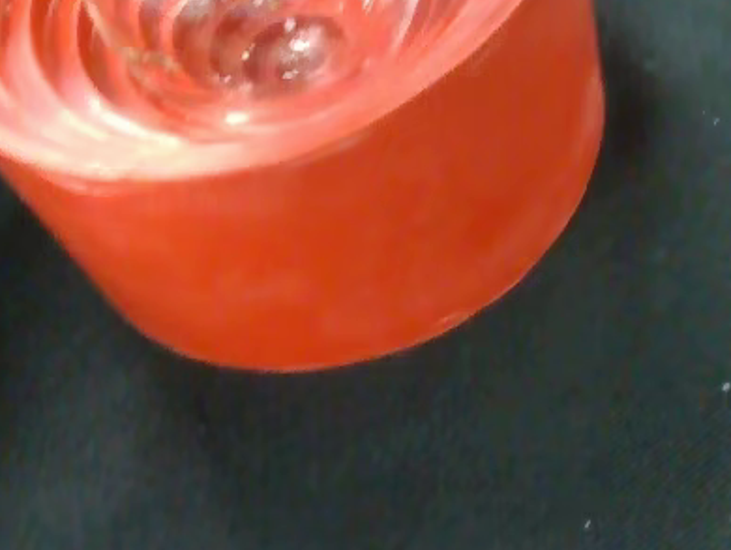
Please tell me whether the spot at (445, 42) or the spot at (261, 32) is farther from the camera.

the spot at (261, 32)

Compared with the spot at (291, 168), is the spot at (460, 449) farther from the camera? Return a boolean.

true

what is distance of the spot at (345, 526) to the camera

15.3 centimeters

